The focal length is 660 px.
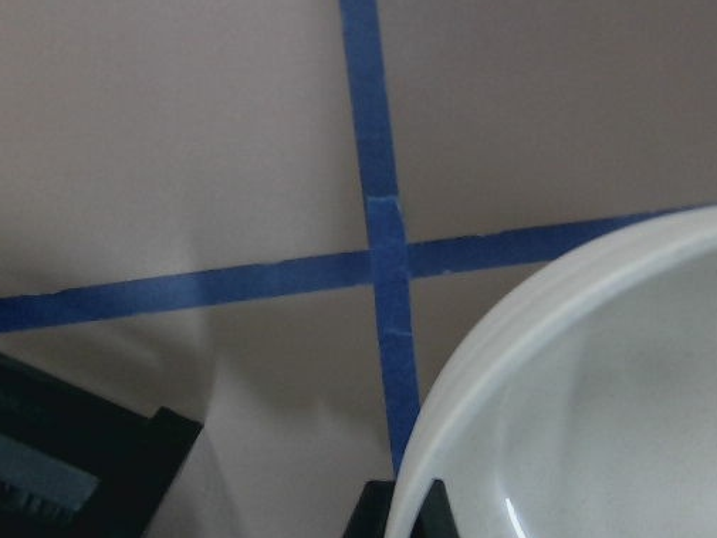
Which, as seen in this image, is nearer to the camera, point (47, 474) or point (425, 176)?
point (47, 474)

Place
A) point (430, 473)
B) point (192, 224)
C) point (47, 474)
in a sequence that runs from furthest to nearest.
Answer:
point (192, 224), point (47, 474), point (430, 473)

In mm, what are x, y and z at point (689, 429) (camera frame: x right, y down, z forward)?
(94, 45, 187)

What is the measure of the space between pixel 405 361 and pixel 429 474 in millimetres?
58

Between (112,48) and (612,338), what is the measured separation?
0.15 metres

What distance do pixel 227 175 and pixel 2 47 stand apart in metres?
0.07

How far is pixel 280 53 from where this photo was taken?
6.85 inches

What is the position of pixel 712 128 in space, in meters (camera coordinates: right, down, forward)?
(0.097, -0.039, 0.182)

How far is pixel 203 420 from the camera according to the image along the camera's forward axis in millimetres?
189

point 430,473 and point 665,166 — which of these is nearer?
point 430,473

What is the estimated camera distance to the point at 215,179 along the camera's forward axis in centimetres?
17.9

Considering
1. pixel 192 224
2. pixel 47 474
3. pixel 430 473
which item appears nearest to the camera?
pixel 430 473

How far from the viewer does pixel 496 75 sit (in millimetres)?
176

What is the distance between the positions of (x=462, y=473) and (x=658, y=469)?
0.06 m

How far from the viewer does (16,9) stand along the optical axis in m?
0.17

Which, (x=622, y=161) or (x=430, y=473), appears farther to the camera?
(x=622, y=161)

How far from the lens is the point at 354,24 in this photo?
174 millimetres

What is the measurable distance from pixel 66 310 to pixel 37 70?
2.58 inches

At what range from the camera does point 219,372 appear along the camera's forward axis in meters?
0.19

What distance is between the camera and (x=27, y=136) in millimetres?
177

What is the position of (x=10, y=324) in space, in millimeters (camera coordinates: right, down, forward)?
(-99, 16, 185)

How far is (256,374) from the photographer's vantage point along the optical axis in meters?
0.19

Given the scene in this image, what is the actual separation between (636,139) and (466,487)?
106mm
